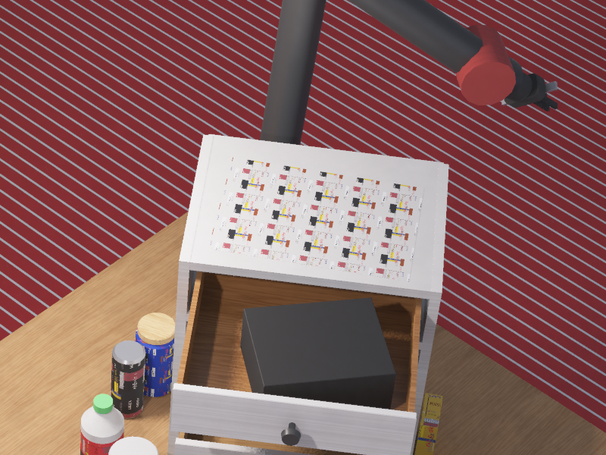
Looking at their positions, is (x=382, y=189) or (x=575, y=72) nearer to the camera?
(x=382, y=189)

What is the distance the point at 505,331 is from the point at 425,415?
1621 millimetres

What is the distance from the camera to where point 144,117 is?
5.33 metres

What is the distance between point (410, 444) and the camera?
2.85 m

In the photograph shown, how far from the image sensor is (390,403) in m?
2.92

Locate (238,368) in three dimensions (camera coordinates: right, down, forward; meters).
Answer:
(-0.094, 0.203, 2.973)

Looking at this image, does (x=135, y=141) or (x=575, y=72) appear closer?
(x=135, y=141)

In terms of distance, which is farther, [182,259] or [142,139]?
[142,139]

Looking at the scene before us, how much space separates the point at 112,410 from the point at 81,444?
8.5 centimetres

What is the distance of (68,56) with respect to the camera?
5.49 meters

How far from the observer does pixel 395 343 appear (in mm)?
3037

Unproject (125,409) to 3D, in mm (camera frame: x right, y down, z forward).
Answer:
(-286, 292, 3311)

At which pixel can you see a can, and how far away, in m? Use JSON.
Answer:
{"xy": [128, 378], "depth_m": 3.262}

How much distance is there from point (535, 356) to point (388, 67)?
1.10m

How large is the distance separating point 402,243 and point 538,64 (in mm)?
2685

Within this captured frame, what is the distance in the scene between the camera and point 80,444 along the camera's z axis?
126.40 inches

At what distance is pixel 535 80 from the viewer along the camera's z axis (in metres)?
3.37

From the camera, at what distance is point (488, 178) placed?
17.288ft
